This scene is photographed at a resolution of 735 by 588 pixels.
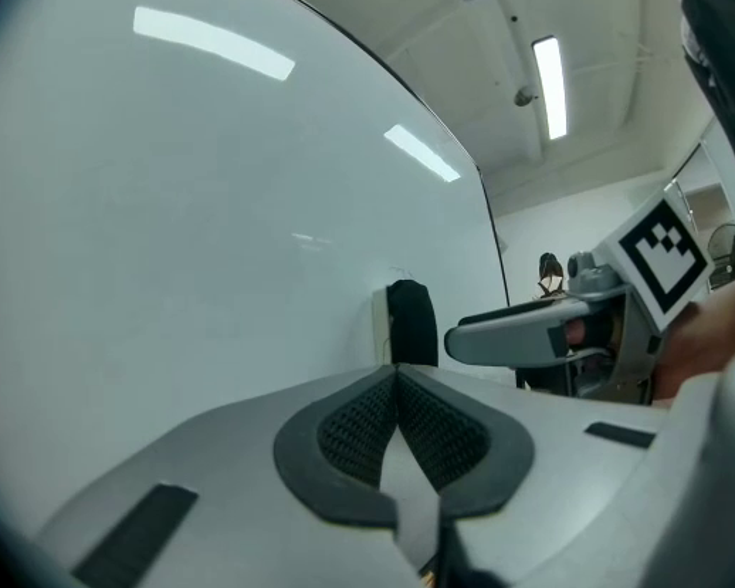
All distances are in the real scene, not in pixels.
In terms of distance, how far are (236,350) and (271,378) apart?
1.21 inches

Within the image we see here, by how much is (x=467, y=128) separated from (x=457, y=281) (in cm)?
286.2

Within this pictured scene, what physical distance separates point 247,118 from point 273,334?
0.177 m

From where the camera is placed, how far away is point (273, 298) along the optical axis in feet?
0.490

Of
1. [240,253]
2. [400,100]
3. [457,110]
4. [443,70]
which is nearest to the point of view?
[240,253]

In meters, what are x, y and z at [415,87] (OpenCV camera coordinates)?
(0.418, -2.084, 1.550)

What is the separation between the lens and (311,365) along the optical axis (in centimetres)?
16.3

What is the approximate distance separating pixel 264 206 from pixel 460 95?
2726 mm

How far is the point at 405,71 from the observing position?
4.516 ft

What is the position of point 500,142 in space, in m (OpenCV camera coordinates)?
(1.831, -2.118, 2.206)

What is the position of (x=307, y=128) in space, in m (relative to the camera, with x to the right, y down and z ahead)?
(-0.066, -0.164, 0.179)

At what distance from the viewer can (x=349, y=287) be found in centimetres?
19.8

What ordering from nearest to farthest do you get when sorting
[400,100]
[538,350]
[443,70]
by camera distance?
[538,350]
[400,100]
[443,70]

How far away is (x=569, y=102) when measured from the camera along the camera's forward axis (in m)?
1.327

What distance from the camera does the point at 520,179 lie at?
2.586m

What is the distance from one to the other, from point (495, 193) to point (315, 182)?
3778 millimetres

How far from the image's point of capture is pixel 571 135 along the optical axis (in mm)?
1836

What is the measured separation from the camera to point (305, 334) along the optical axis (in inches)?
6.42

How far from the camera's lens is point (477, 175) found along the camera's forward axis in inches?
24.97

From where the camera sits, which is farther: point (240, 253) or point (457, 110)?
point (457, 110)

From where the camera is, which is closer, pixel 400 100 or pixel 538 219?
pixel 400 100

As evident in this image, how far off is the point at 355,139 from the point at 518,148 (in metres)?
3.584

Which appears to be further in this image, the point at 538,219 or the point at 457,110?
the point at 538,219
